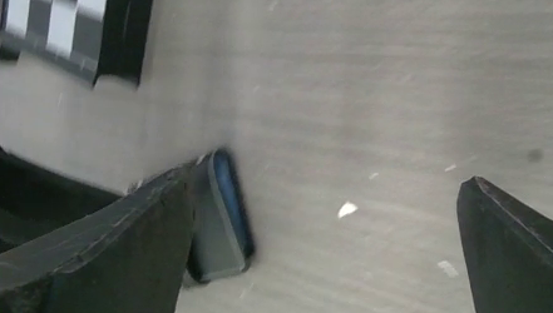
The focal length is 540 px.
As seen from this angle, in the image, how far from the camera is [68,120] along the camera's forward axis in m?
0.498

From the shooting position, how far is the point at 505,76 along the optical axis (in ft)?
0.791

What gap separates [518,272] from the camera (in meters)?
0.097

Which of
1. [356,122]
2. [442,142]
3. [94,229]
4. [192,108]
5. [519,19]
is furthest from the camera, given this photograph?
[192,108]

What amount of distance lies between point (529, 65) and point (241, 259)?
0.685ft

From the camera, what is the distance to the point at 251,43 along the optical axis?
34.6 cm

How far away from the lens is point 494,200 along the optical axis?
11.2cm

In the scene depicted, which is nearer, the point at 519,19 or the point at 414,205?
the point at 519,19

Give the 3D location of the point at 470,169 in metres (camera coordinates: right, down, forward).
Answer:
(0.095, 0.006, 0.256)

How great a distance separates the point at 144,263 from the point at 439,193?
0.189 meters

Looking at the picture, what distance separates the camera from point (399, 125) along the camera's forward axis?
280 millimetres

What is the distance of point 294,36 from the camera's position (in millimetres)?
323

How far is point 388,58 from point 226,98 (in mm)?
125

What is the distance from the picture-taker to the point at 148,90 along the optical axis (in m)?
0.418

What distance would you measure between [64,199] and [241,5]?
16.0cm

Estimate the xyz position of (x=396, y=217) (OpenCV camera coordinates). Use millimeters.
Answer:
(64, 32, 286)

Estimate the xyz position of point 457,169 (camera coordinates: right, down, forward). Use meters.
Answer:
(0.089, 0.007, 0.261)

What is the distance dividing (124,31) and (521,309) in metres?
0.364

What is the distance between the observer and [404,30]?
273mm

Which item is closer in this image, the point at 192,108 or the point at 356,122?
the point at 356,122

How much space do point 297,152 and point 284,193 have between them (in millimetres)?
28

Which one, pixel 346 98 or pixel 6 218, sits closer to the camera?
pixel 6 218

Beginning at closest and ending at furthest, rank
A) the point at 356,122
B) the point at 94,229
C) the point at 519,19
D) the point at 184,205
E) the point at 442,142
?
the point at 94,229
the point at 184,205
the point at 519,19
the point at 442,142
the point at 356,122
